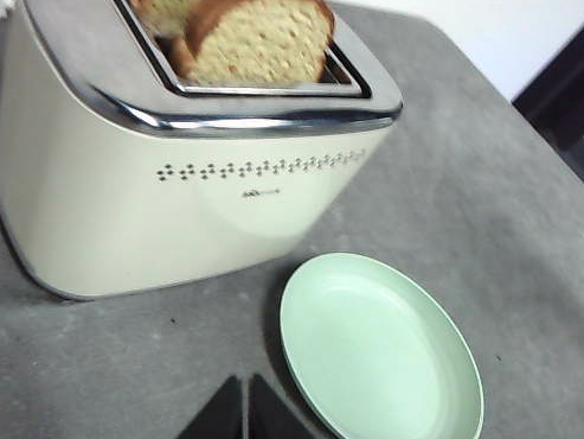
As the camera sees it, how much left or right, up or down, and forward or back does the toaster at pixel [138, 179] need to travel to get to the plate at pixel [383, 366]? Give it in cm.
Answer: 18.0 to the right; 13.7 down; 19.2 forward
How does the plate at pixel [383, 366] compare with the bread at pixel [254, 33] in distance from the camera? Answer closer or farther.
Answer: farther
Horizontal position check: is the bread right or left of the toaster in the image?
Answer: right
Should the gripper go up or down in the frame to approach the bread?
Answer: up
